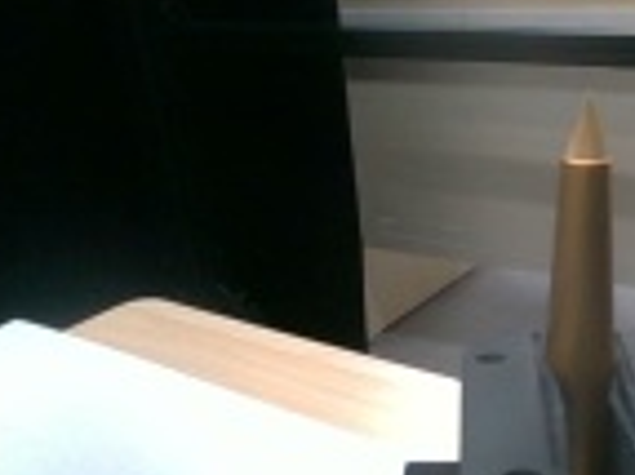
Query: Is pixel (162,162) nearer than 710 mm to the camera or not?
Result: No.
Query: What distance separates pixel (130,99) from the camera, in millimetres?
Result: Seen from the camera, pixel (130,99) lies at a depth of 1742 mm.
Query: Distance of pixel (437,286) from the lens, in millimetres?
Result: Pixel (437,286) sits 2319 mm from the camera.
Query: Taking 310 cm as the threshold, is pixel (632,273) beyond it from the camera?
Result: No.
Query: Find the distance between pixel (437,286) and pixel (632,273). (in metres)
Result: The real-world distance between pixel (437,286) and pixel (632,273) is approximately 0.743 m.
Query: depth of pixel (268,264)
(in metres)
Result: The camera is separated from pixel (268,264) by 1.694 m.
